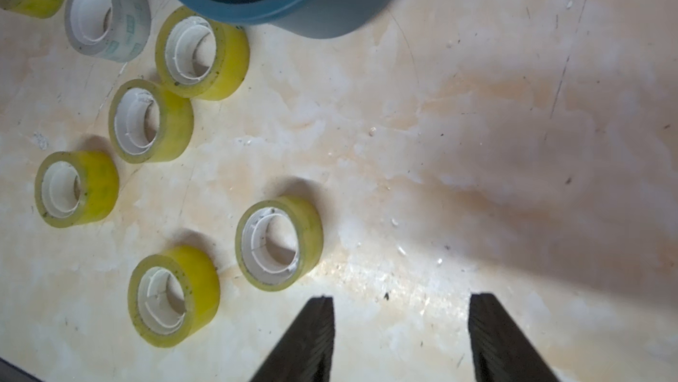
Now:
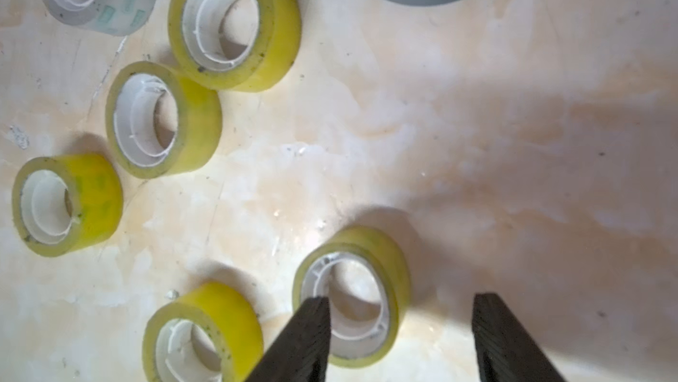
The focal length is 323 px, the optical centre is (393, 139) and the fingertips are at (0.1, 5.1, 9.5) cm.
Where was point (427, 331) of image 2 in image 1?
[334, 269]
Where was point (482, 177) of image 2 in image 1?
[368, 154]
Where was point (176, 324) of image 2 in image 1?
[154, 274]
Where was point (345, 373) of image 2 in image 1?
[267, 295]
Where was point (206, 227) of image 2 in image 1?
[180, 203]
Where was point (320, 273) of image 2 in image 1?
[255, 226]
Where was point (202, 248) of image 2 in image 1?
[177, 219]
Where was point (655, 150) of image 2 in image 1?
[474, 130]
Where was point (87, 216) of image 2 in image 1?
[90, 196]
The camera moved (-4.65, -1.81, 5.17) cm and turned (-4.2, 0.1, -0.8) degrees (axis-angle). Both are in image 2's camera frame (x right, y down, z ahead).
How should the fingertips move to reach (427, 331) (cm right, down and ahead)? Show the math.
Same point in image 1: (334, 269)
Lens distortion: small
With the camera's turn undone = (334, 269) rotated by (4.2, -0.1, 0.8) degrees = (333, 241)
Shift in x = 333 - 427 = -94 px
Pixels from centre = 333 - 393 = -60 px
Depth = (focal length · move right - pixels from centre · move ahead) / shift = (323 · (-4.65) - (-60) · 5.17) / (-94) = (-1501.95 - (-310.2)) / (-94) = -1191.75 / (-94) = 12.7 cm
Right of the camera ≈ 1.3 cm
Down from the camera ≈ 7.0 cm
Offset = (right, down, depth) - fingertips = (1.3, 7.0, 12.7) - (0.1, 5.1, 9.5) = (1.2, 1.9, 3.2) cm
Between the fingers? no
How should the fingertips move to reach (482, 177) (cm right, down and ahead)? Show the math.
Same point in image 1: (368, 154)
Lens distortion: small
With the camera's turn undone = (368, 154) rotated by (4.2, -0.1, 0.8) degrees = (367, 130)
Shift in x = 367 - 482 = -115 px
Pixels from centre = 367 - 393 = -26 px
Depth = (focal length · move right - pixels from centre · move ahead) / shift = (323 · (-4.65) - (-26) · 5.17) / (-115) = (-1501.95 - (-134.42)) / (-115) = -1367.53 / (-115) = 11.9 cm
Right of the camera = (x - centre x) · depth / focal length = (482 - 393) · 11.9 / 323 = 3.3 cm
Down from the camera = (y - centre y) · depth / focal length = (177 - 139) · 11.9 / 323 = 1.4 cm
Offset = (right, down, depth) - fingertips = (3.3, 1.4, 11.9) - (0.1, 5.1, 9.5) = (3.2, -3.7, 2.4) cm
Between the fingers? no
